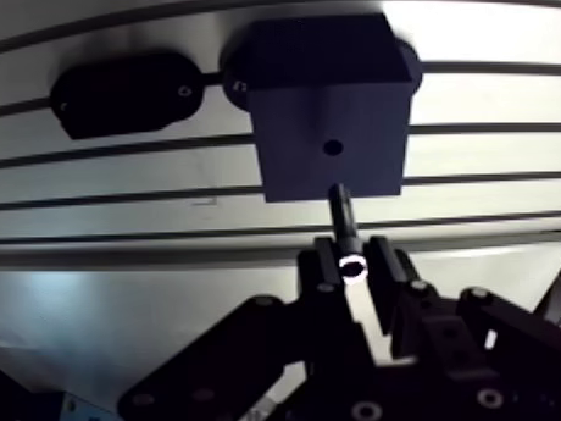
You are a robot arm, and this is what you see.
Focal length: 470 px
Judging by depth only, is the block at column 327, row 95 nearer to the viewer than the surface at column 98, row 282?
yes
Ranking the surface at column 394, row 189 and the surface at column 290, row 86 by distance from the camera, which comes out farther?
the surface at column 394, row 189
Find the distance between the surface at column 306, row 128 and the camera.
21.7 cm
